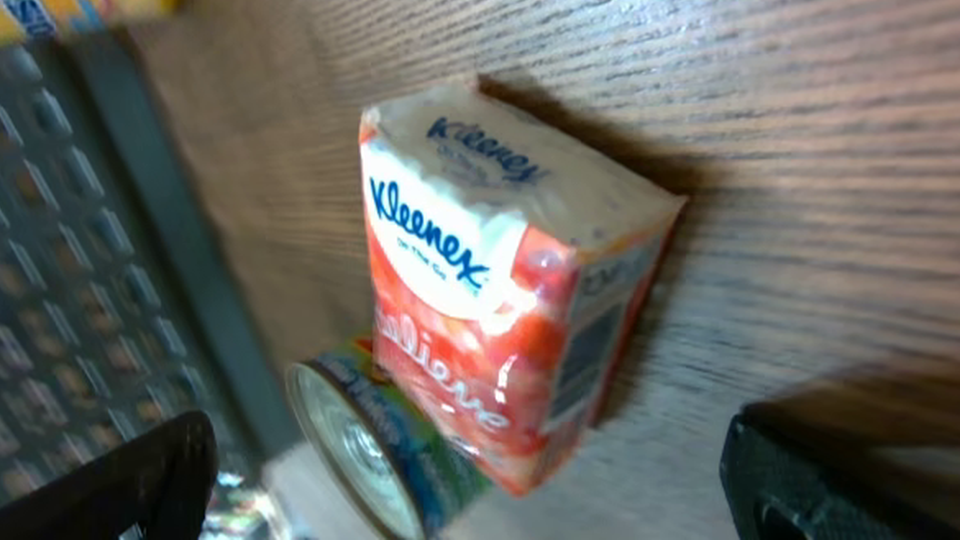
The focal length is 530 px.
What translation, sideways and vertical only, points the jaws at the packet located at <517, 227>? Move the gripper 0.3in to the right and 1.7in up.
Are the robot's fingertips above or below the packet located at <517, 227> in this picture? The robot's fingertips appear below the packet located at <517, 227> in the picture.
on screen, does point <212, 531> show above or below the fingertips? In the image, point <212, 531> is below the fingertips.
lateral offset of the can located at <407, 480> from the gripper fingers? Looks like 0.7in to the left.
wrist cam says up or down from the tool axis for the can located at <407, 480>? Down in the wrist-cam view.
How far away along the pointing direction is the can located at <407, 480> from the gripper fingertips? About 1.4in.
